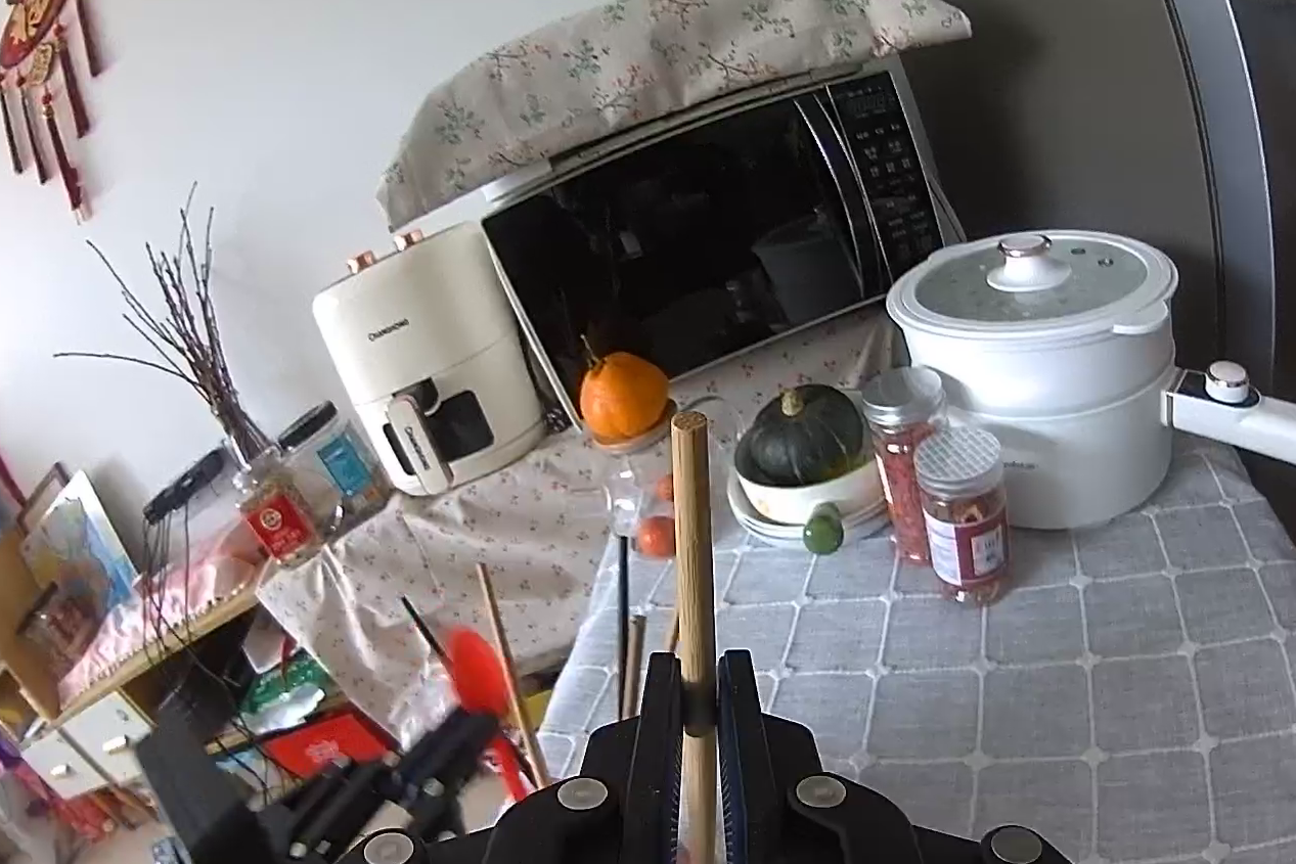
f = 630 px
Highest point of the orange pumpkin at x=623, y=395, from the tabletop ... 7.5 inches
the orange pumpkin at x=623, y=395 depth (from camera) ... 20.6 inches
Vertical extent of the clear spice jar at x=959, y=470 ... 4.6 inches
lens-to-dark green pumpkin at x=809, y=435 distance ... 20.0 inches
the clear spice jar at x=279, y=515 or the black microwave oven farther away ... the clear spice jar
